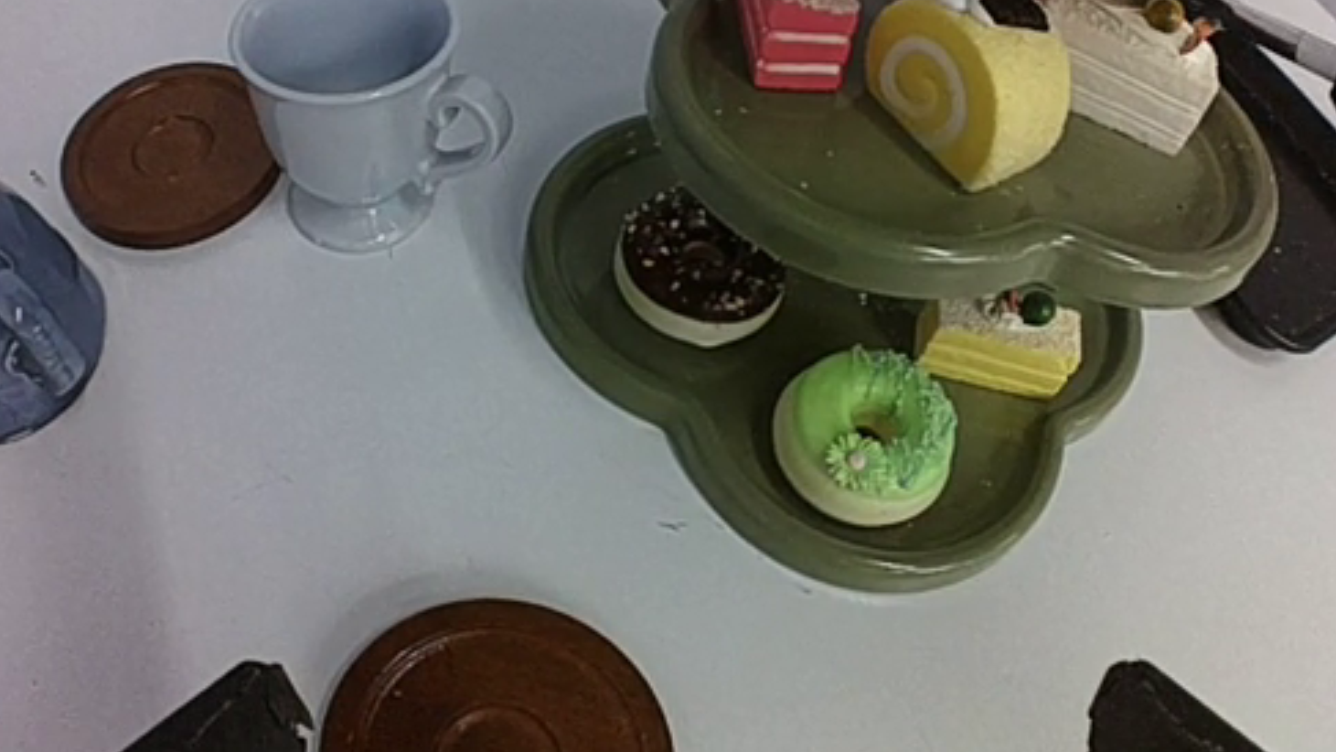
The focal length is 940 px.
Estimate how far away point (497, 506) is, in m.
0.32
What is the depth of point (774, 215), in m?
0.23
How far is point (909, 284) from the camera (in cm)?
23.6
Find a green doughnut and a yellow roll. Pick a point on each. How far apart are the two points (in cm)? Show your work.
Green doughnut: pixel (865, 421), depth: about 33.9 cm
Yellow roll: pixel (980, 91), depth: about 24.5 cm
Gap in the image plane: about 10.8 cm
Depth gap = 33.9 - 24.5 = 9.4 cm
Total distance = sqrt(gap in the image plane^2 + depth gap^2) = sqrt(10.8^2 + 9.4^2) = 14.3 cm
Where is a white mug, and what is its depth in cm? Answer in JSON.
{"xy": [338, 45], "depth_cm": 35.2}
